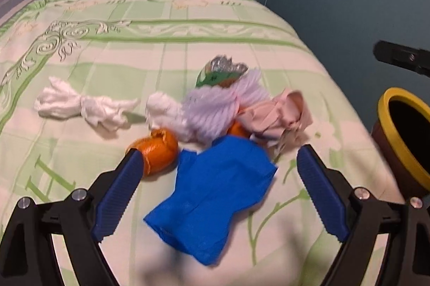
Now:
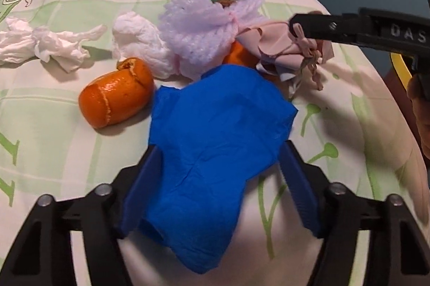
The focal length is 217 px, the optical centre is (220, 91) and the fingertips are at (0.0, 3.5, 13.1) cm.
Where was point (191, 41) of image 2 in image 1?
[205, 122]
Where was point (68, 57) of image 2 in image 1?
[111, 120]
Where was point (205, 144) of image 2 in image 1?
[210, 189]
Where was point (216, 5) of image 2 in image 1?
[223, 92]
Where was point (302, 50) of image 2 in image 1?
[284, 124]
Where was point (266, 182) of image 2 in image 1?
[255, 214]
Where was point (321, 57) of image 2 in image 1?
[299, 127]
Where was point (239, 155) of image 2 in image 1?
[233, 197]
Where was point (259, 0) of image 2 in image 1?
[257, 77]
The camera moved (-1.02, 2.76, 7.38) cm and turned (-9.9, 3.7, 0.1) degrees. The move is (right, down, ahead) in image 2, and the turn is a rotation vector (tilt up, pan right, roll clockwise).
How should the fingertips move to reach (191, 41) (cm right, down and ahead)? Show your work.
In image 1: (205, 122)
Lens distortion: small
Without the rotation = (205, 122) rotated by (9.9, -3.7, -0.1) degrees = (191, 84)
Disparity in y = 84 - 41 = 43 px
Pixels from centre = 84 - 91 = -7 px
Depth = (focal length * move down - pixels from centre * move ahead) / disparity = (217 * 2.76 - (-7) * 7.38) / 43 = (598.92 - (-51.66)) / 43 = 650.58 / 43 = 15.1 cm
Right of the camera = (x - centre x) * depth / focal length = (191 - 220) * 15.1 / 217 = -2.0 cm
Down from the camera = (y - centre y) * depth / focal length = (41 - 91) * 15.1 / 217 = -3.5 cm
Offset = (right, down, depth) - fingertips = (-2.0, -3.5, 15.1) - (0.0, 3.5, 13.1) = (-2.0, -7.0, 2.0) cm
Between the fingers? no
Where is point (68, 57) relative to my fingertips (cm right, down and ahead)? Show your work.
In image 1: (111, 120)
Lens distortion: too large to triangulate
Estimated depth: about 16.8 cm
Right of the camera: about -14.4 cm
Down from the camera: about -3.3 cm
Offset = (right, down, depth) - fingertips = (-14.4, -3.3, 16.8) - (0.0, 3.5, 13.1) = (-14.4, -6.8, 3.7) cm
Between the fingers? no
